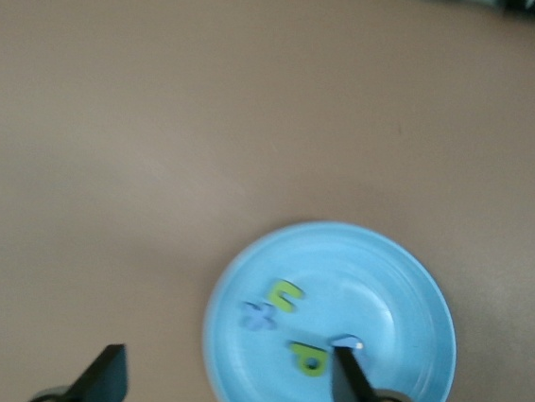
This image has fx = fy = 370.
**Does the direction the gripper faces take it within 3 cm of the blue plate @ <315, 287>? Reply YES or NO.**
NO

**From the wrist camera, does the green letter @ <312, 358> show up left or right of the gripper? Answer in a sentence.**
In this image, the green letter @ <312, 358> sits on the gripper's right.

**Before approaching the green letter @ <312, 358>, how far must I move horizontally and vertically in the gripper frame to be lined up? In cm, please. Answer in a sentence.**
To center the green letter @ <312, 358> on the tool axis, the gripper moves 6.2 cm to the right and 6.1 cm down.

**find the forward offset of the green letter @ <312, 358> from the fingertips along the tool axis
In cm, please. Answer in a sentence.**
For the fingertips to be even with the green letter @ <312, 358>, the arm must advance 14.4 cm.

